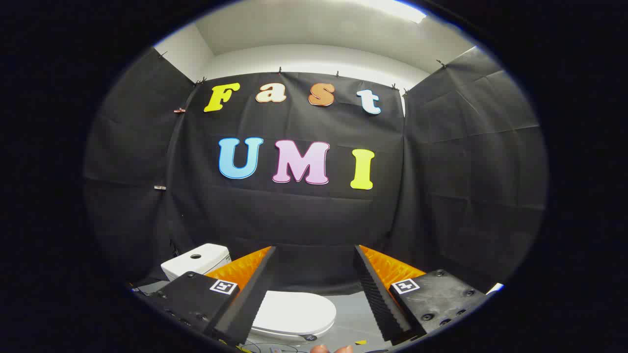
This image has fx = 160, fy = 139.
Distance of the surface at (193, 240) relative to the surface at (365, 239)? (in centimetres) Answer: Somewhere around 131.0 centimetres.
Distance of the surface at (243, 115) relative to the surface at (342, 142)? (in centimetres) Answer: Somewhere around 74.6 centimetres.
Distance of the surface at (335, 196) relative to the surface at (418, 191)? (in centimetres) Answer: Somewhere around 57.0 centimetres.
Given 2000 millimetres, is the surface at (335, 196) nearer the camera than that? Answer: yes
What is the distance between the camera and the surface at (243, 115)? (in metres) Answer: Roughly 0.977 metres.
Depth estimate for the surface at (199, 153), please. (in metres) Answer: Roughly 0.911 metres.
